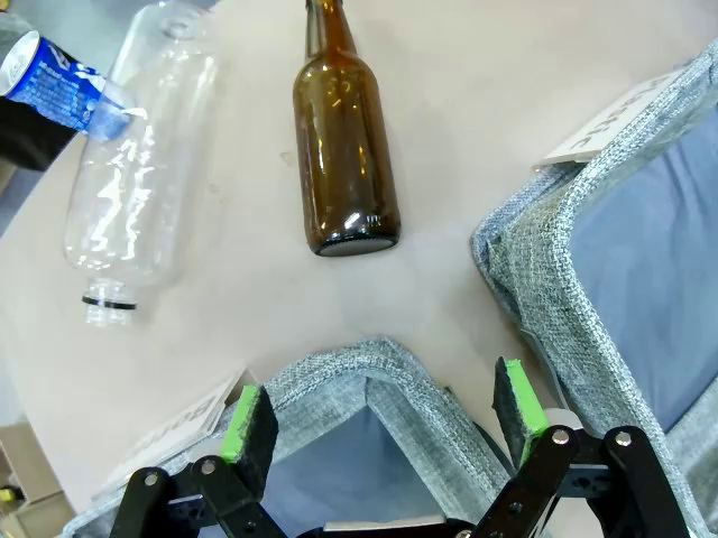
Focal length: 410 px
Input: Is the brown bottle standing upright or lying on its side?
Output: Lying on its side
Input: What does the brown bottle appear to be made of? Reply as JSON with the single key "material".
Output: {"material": "glass"}
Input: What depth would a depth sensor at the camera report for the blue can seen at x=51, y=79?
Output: About 224 millimeters
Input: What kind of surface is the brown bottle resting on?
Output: It is resting on a plain, light beige tabletop.
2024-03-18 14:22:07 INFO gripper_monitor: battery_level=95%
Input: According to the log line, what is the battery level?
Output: 95%
